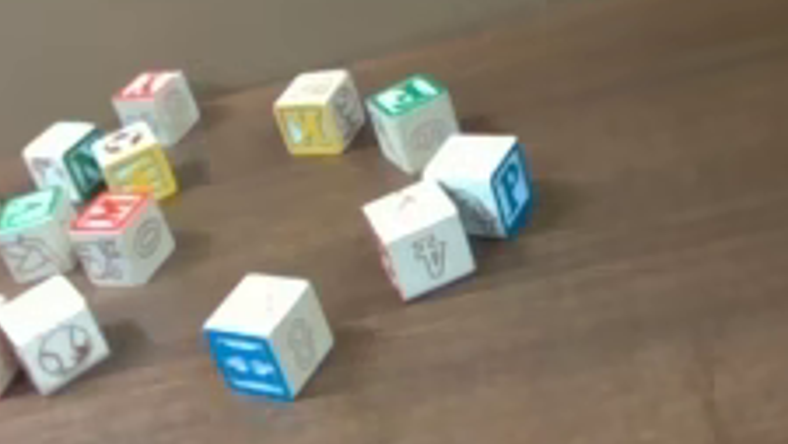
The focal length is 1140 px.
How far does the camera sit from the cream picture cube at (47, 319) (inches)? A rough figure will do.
approximately 17 in
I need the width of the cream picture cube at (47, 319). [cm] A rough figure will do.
approximately 3 cm
